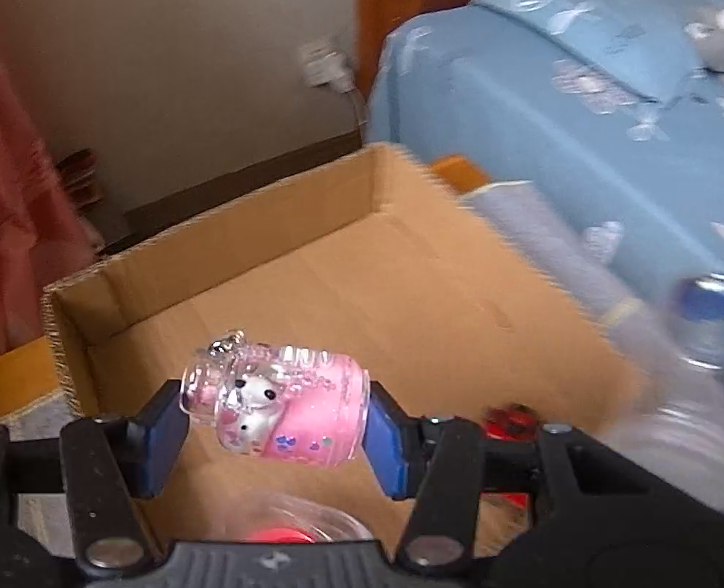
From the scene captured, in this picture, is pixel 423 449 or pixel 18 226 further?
pixel 18 226

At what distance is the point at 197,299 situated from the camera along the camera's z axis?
0.36 meters

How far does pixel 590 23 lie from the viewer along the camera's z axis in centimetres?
84.2

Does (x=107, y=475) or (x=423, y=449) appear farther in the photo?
(x=423, y=449)

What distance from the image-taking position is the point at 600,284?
39.8 centimetres

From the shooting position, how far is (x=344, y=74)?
1132 mm

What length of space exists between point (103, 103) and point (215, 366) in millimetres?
974

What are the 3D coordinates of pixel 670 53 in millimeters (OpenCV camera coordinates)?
(600, -430, 831)

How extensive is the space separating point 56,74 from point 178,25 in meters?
0.25

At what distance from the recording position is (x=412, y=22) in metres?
0.93

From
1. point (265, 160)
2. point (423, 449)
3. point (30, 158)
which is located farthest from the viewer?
point (265, 160)

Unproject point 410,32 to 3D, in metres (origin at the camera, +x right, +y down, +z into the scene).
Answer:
(0.103, -0.476, 0.920)

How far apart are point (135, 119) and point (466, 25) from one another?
67.5cm

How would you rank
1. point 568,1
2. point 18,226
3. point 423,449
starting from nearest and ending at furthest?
point 423,449
point 18,226
point 568,1

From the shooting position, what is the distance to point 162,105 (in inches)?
39.03

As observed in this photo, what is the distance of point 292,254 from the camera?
386mm

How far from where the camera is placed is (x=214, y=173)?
1.19m

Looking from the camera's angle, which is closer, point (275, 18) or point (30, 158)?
point (30, 158)

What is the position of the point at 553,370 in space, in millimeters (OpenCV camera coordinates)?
(119, 47, 318)

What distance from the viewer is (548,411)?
30.9cm

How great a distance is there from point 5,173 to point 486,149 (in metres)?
0.73

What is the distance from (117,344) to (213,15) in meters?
0.84

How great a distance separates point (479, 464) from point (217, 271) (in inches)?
11.62
